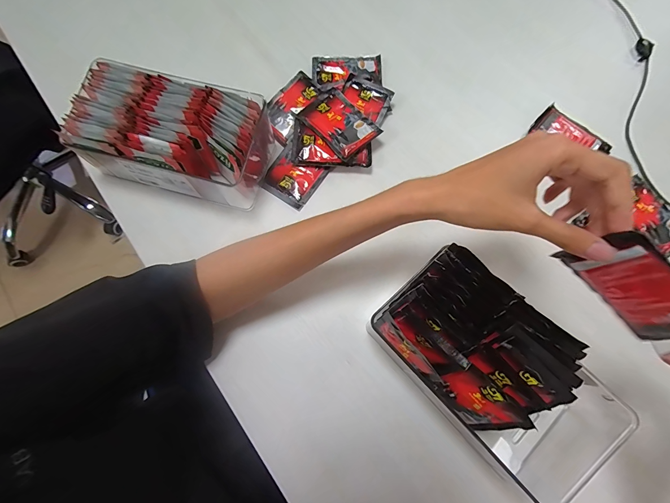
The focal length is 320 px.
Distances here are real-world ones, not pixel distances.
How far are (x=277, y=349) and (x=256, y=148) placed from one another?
25.5cm

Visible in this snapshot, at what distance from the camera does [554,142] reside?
0.688 ft

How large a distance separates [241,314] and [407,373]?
19.0 centimetres

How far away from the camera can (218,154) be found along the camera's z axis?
1.151 ft

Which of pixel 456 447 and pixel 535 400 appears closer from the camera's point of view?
pixel 535 400

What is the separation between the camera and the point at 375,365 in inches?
13.54

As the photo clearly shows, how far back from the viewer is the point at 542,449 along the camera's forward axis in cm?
32.3

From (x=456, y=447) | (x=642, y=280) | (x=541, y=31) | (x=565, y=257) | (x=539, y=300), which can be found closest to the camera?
(x=642, y=280)

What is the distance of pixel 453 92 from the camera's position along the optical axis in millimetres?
495

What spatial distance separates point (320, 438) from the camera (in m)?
0.322

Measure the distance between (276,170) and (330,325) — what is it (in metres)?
0.206

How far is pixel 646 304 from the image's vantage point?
0.231m

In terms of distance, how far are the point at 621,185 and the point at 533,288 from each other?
201 mm

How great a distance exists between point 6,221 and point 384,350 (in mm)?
1307

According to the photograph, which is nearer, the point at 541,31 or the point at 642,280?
the point at 642,280

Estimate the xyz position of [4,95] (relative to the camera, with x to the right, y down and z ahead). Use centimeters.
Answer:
(-64.8, -30.6, 62.1)

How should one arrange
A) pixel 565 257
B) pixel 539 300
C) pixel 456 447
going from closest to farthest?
pixel 565 257 < pixel 456 447 < pixel 539 300

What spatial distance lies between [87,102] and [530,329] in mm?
496

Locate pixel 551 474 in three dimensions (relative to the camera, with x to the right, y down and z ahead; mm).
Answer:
(215, 222, 315)

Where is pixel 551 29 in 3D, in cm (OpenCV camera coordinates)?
(34.7, -35.7, 50.9)

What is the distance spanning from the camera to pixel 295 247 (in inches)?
10.76

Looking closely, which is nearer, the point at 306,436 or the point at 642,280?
the point at 642,280

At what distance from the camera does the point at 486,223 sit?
235mm
